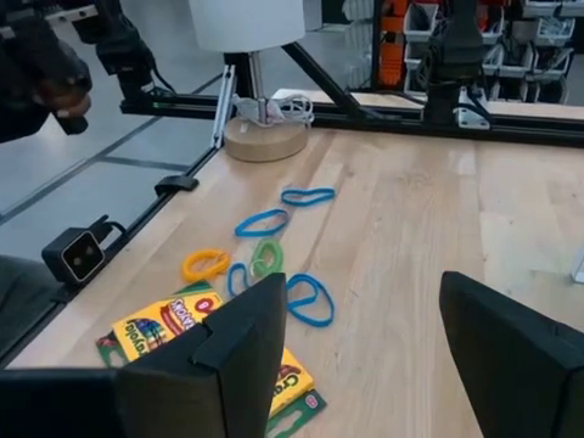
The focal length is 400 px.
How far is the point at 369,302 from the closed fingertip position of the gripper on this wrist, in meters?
0.299

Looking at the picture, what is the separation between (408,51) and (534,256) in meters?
2.052

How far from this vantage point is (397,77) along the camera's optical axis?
8.835 feet

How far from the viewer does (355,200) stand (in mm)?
537

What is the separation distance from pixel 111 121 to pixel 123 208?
1370mm

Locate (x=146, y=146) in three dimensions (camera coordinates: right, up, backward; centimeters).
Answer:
(-98.6, 49.4, -277.0)

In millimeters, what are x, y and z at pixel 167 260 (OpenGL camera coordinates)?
(-145, -49, -474)

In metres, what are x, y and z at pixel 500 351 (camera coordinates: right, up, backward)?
(0.040, -0.026, -0.073)

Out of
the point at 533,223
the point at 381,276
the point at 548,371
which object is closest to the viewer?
the point at 548,371

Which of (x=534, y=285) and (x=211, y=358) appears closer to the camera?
(x=211, y=358)

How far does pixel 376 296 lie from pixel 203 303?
0.175m

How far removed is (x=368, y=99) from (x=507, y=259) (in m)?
0.492

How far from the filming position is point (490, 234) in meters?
0.456

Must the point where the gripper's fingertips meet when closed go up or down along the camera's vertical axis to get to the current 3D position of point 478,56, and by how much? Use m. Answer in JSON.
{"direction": "up", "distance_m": 0.267}

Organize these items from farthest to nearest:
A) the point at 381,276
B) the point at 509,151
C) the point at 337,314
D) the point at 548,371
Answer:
1. the point at 509,151
2. the point at 381,276
3. the point at 337,314
4. the point at 548,371

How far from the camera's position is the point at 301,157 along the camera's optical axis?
2.130 feet

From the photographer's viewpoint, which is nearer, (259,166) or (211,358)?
(211,358)

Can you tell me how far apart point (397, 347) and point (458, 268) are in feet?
0.420

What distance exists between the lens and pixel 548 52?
6.283ft

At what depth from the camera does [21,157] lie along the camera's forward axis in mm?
2774

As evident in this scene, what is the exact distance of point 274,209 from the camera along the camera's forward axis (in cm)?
53.4

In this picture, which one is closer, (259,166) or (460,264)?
(460,264)

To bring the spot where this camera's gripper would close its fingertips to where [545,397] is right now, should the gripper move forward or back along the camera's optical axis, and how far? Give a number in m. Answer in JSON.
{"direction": "back", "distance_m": 0.048}

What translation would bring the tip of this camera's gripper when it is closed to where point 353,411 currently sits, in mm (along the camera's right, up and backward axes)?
(29, -134, -199)

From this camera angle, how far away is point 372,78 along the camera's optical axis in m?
2.788

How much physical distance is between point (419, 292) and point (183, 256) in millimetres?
274

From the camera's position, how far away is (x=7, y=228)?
6.967ft
